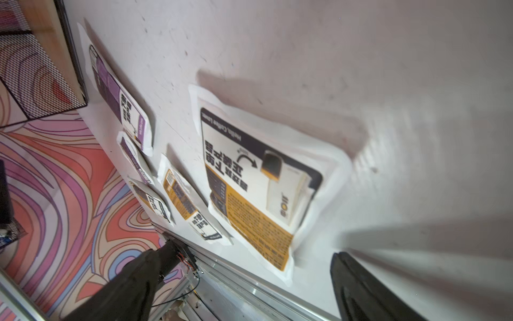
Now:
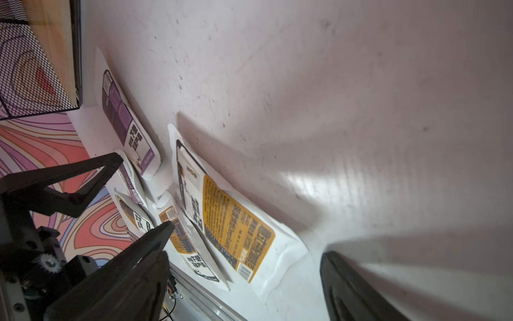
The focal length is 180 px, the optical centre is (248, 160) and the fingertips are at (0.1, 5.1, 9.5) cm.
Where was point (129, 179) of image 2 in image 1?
[135, 158]
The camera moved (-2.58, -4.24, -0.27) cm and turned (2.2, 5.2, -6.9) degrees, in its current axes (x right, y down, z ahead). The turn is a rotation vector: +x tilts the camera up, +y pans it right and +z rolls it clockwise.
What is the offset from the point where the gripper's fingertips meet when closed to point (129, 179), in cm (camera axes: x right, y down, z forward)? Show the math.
Same point in image 1: (135, 158)
Lens distortion: small
With the camera's turn undone = (135, 158) rotated by (-2.2, -5.2, 6.9) degrees = (112, 150)
Disparity in y = 150 - 179 = -29 px
Pixels from centre = 150 - 160 = -10 px
Depth = (focal length * move down - pixels from centre * move ahead) / disparity = (180 * (-4.24) - (-10) * (-0.27)) / (-29) = (-763.2 - 2.7) / (-29) = -765.9 / (-29) = 26.4 cm
Right of the camera = (x - centre x) * depth / focal length = (129 - 248) * 26.4 / 180 = -17.5 cm
Down from the camera = (y - centre y) * depth / focal length = (179 - 160) * 26.4 / 180 = 2.8 cm
Offset = (right, down, depth) - fingertips = (-17.5, 2.8, 26.4) - (0.1, 5.1, 9.5) = (-17.6, -2.3, 16.9) cm
Between the fingers? no
